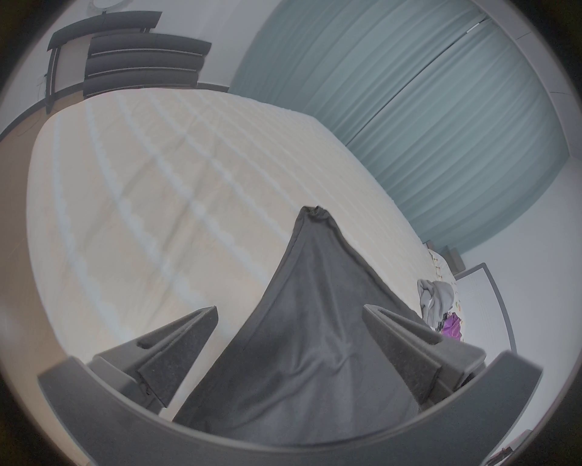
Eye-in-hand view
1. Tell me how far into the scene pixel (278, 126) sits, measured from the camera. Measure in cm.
49.7 centimeters
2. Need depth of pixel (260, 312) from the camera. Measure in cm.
16.6 centimeters
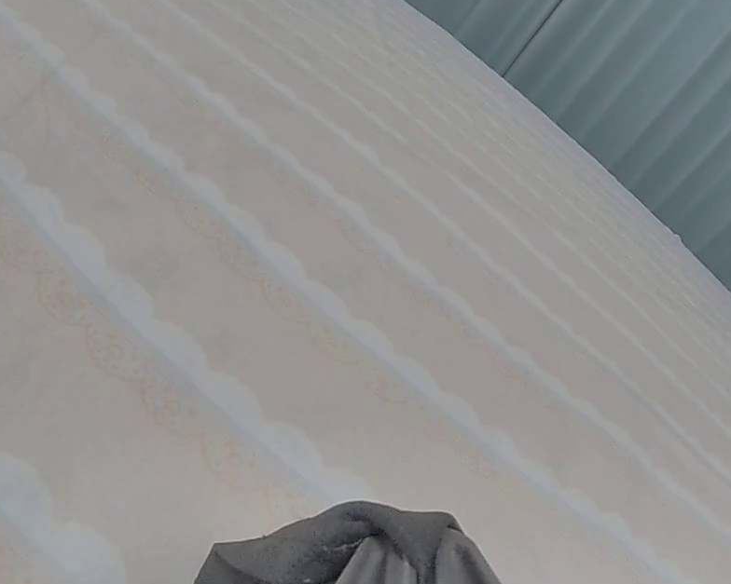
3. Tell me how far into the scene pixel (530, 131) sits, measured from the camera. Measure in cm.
78.1 centimeters
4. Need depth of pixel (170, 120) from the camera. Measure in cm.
27.3 centimeters
